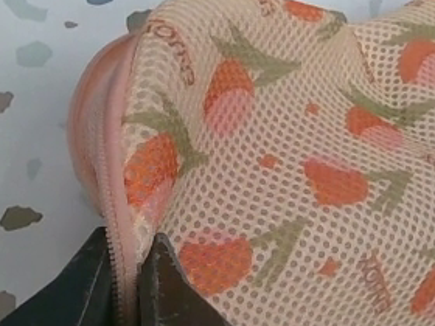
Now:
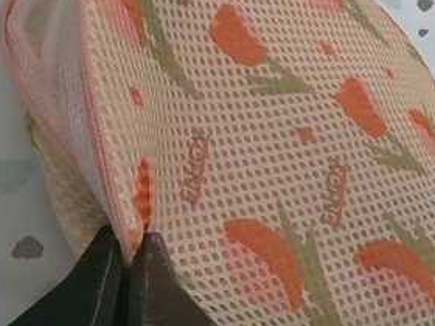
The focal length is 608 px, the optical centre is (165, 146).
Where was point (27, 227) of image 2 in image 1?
hidden
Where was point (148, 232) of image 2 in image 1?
moved
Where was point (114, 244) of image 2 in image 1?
on the gripper
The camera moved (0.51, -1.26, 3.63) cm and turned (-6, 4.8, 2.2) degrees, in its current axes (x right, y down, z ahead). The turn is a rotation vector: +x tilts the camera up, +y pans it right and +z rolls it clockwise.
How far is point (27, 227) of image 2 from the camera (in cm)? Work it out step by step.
Match in image 1: hidden, so can't triangulate
Estimated depth ≈ 19.7 cm
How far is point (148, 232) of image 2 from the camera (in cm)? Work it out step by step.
Match in image 1: it moved, so can't triangulate
Estimated depth ≈ 13.8 cm
